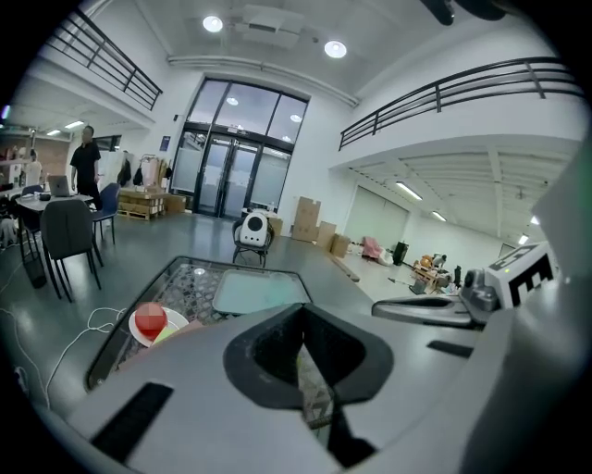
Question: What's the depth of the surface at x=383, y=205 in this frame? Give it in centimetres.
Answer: 493.0 cm

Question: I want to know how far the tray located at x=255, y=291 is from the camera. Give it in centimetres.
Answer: 50.4 cm

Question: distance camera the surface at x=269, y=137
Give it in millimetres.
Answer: 3641 mm

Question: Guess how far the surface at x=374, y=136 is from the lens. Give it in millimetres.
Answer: 2435 mm

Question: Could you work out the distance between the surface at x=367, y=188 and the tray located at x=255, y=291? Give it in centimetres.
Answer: 521.7 cm

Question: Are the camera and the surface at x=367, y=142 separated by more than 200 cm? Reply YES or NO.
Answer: YES

